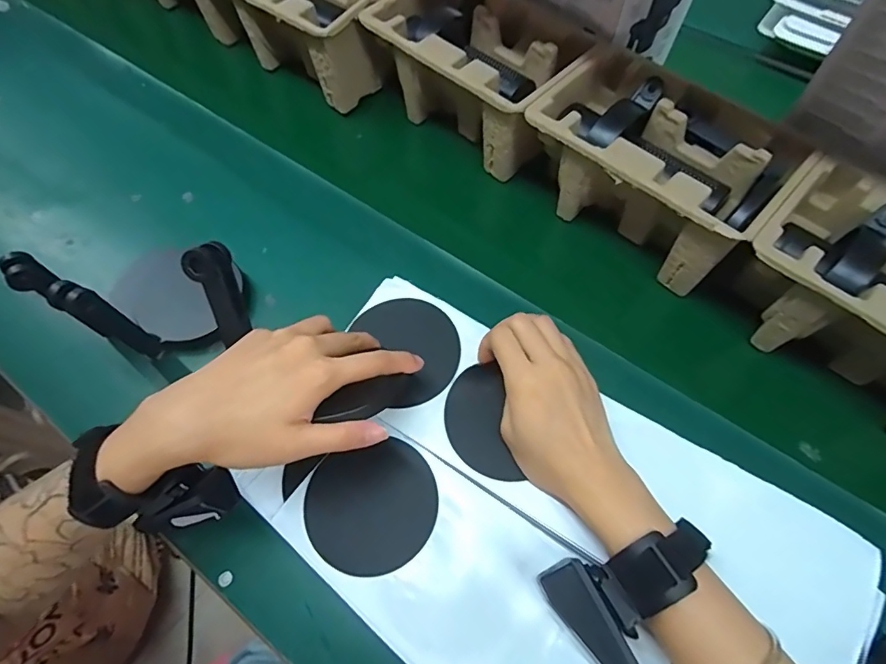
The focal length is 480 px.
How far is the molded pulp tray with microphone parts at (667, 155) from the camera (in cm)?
47.3
